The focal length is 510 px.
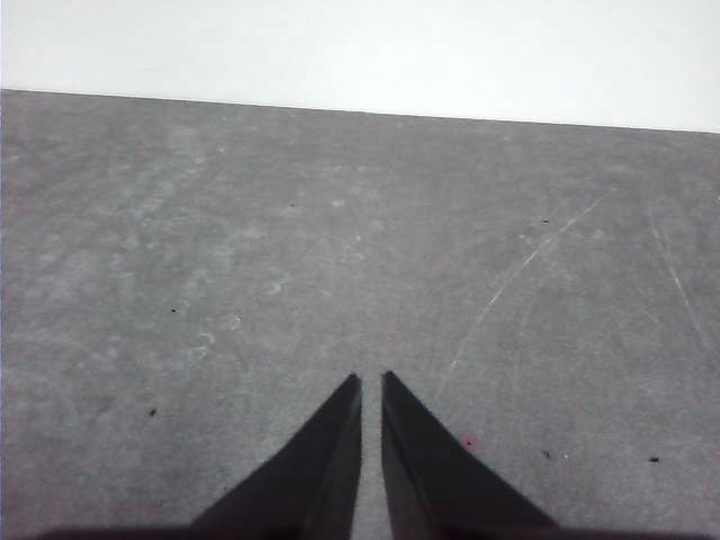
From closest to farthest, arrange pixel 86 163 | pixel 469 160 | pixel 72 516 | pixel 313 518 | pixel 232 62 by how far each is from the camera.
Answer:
pixel 313 518 → pixel 72 516 → pixel 86 163 → pixel 469 160 → pixel 232 62

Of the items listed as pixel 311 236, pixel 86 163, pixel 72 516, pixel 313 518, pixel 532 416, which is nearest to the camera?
pixel 313 518

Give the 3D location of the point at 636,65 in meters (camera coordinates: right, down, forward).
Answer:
(0.330, -0.250, 0.629)

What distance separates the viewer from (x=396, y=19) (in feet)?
2.031

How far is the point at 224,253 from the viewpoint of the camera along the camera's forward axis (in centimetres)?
38.6

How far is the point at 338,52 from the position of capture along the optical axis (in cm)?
64.3

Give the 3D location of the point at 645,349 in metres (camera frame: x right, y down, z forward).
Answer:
(0.172, 0.051, 0.318)

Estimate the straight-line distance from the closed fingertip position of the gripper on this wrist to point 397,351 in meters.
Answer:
0.184

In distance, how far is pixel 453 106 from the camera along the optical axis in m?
0.671

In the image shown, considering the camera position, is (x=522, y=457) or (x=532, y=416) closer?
(x=522, y=457)

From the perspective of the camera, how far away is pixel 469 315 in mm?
337

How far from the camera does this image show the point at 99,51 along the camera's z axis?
0.662 meters

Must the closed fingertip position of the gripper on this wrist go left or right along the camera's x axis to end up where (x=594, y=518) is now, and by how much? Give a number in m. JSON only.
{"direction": "right", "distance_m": 0.097}

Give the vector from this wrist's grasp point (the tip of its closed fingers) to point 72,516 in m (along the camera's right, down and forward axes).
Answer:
(-0.124, 0.074, 0.088)

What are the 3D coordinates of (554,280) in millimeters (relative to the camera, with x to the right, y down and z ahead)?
(137, 9, 377)

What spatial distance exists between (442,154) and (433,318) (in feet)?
0.990

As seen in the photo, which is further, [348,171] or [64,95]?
[64,95]

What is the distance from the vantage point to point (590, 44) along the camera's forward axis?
62.0 centimetres

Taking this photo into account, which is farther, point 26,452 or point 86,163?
point 86,163

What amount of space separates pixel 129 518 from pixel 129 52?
2.057 ft

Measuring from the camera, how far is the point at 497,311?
1.126ft

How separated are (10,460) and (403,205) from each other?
0.342 meters

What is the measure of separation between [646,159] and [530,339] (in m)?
0.400

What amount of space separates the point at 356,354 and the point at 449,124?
1.513 feet

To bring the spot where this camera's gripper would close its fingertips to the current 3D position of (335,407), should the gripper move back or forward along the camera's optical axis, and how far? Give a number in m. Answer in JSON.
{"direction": "back", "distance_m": 0.022}

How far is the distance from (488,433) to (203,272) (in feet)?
0.731

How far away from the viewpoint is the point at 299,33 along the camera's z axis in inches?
24.96
